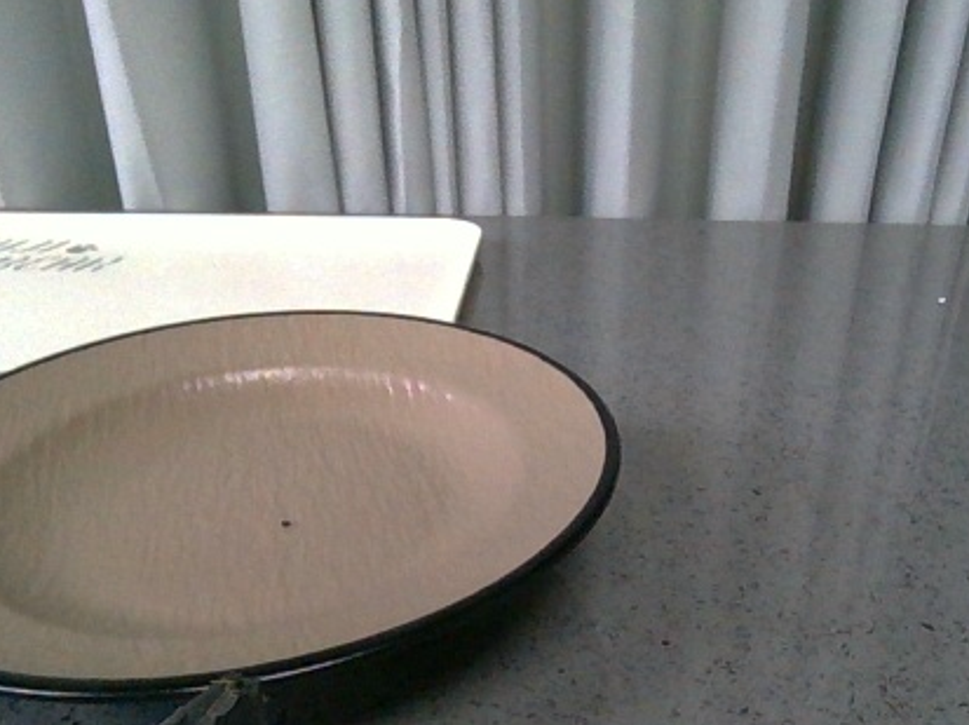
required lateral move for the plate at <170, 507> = Left
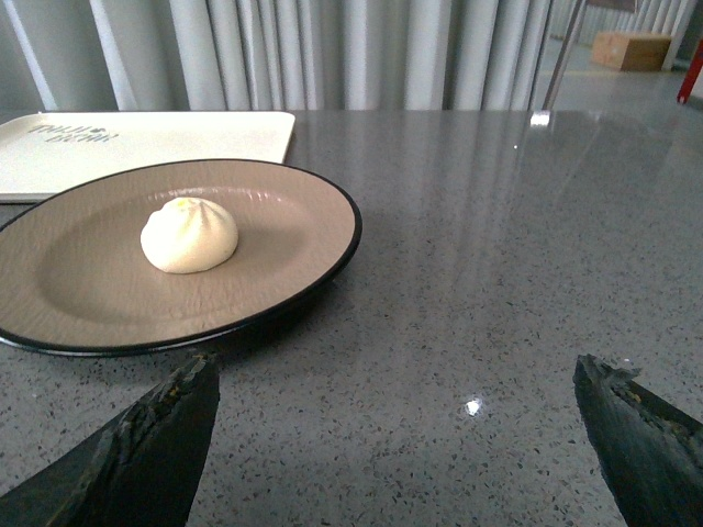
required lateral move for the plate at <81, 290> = Left
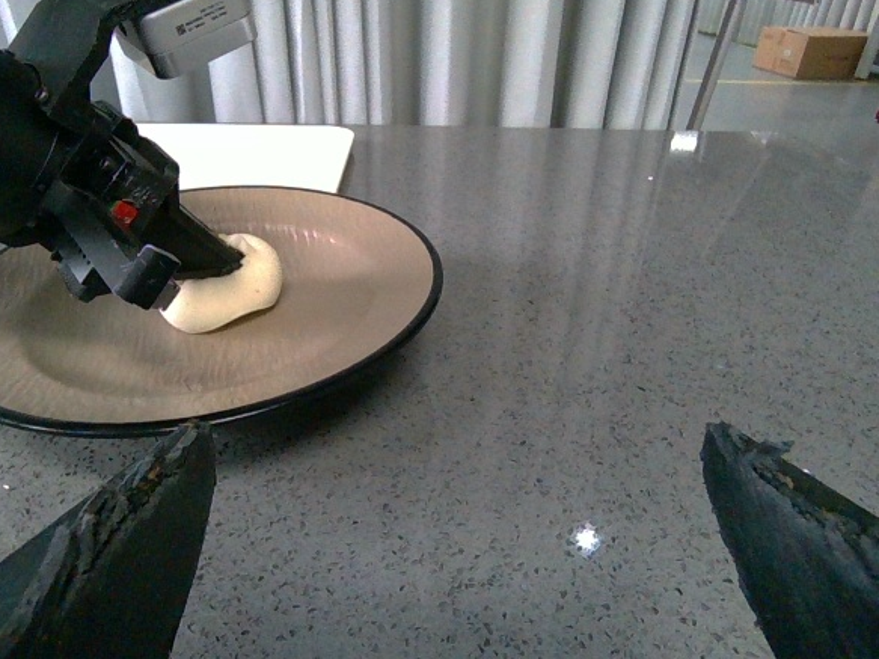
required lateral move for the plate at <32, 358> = Left
